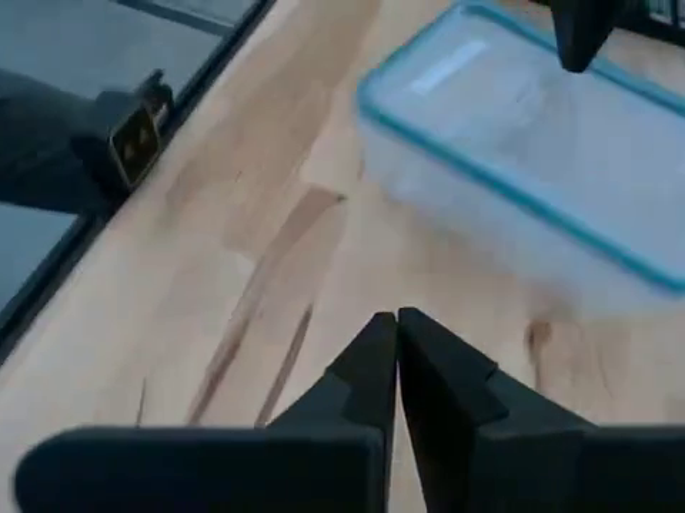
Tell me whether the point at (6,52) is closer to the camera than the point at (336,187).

Nope

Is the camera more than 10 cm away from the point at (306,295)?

Yep

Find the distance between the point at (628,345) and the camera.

28.9 cm

